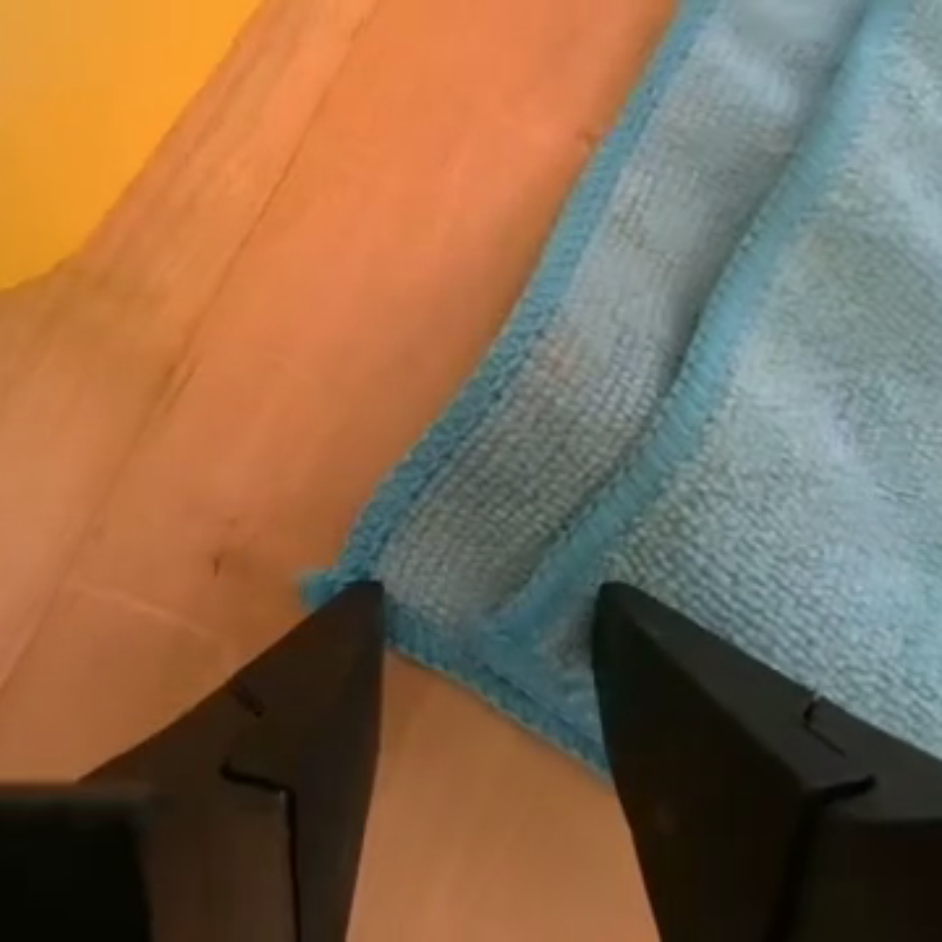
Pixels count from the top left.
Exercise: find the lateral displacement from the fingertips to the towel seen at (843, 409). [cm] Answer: 5.6 cm to the right
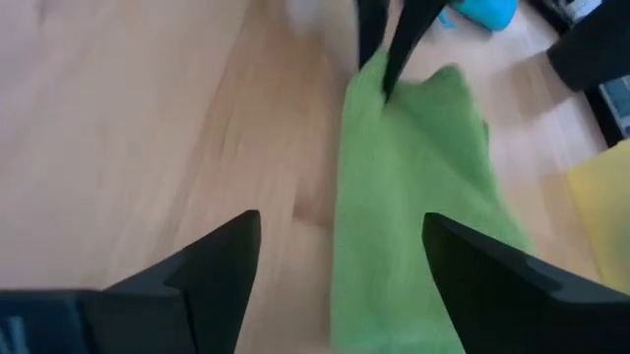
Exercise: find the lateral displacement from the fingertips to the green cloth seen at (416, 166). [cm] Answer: 4.7 cm to the right
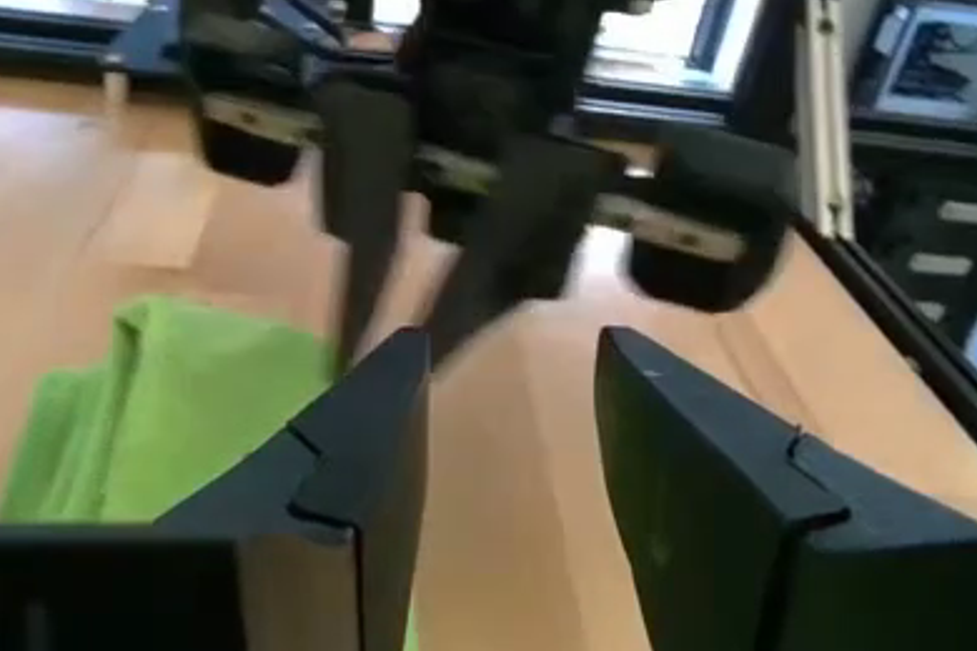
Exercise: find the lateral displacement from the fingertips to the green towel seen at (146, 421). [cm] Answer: 9.6 cm to the left
